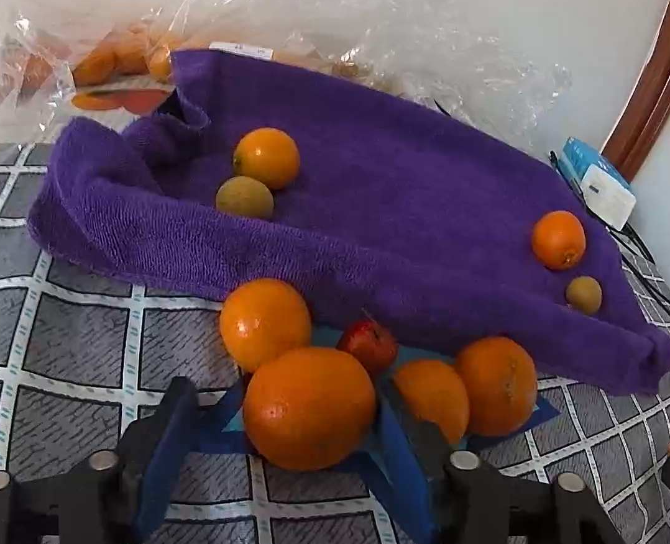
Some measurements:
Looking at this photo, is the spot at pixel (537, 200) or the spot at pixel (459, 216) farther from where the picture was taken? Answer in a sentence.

The spot at pixel (537, 200) sits farther back.

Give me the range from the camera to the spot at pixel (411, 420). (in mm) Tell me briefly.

93 millimeters or so.

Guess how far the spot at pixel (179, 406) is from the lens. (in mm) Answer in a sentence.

It's about 92 millimeters away.

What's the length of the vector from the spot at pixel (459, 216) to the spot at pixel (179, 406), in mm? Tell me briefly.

Estimated: 213 millimeters.

